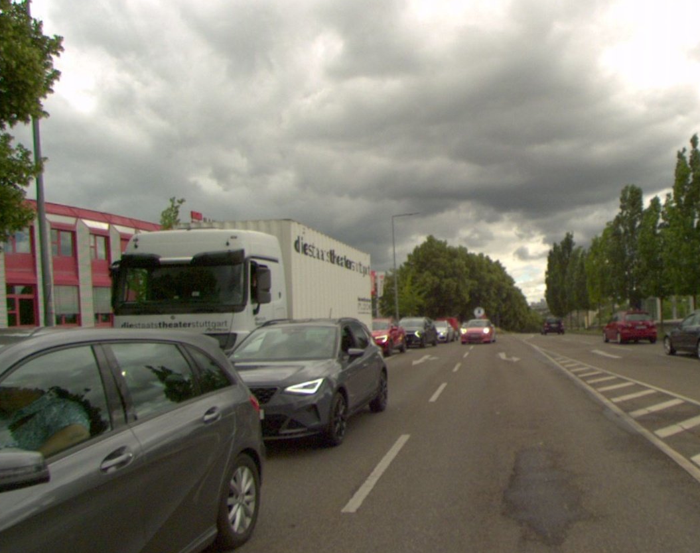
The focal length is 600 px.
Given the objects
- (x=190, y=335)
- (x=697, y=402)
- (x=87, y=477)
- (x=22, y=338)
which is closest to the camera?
(x=87, y=477)

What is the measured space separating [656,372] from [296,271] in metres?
8.97

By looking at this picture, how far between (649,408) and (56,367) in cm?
836

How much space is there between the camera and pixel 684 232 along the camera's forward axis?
1027 inches

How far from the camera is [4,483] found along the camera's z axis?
3043mm

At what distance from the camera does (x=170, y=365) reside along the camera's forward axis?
13.5 ft

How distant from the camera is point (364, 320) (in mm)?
19297

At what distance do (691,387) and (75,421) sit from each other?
11070 millimetres

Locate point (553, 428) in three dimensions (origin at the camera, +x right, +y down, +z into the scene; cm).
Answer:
(285, 210, 790)

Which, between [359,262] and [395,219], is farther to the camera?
[395,219]

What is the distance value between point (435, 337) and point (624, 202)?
55.8ft

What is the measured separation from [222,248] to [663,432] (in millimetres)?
8018

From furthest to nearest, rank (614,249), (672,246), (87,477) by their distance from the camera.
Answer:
(614,249) → (672,246) → (87,477)

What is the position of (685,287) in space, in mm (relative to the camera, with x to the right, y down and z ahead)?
(15930, 423, 25877)

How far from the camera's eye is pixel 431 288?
65.8 metres

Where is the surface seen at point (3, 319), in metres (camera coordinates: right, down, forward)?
(-14.85, 2.09, 31.63)

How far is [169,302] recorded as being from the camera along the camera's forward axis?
1300 cm

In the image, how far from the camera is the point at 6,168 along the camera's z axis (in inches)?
586

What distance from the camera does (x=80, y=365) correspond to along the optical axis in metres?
3.36

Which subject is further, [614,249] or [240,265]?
[614,249]

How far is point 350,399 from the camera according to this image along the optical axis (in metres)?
7.71

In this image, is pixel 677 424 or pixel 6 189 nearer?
pixel 677 424

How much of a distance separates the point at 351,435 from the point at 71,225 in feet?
98.4
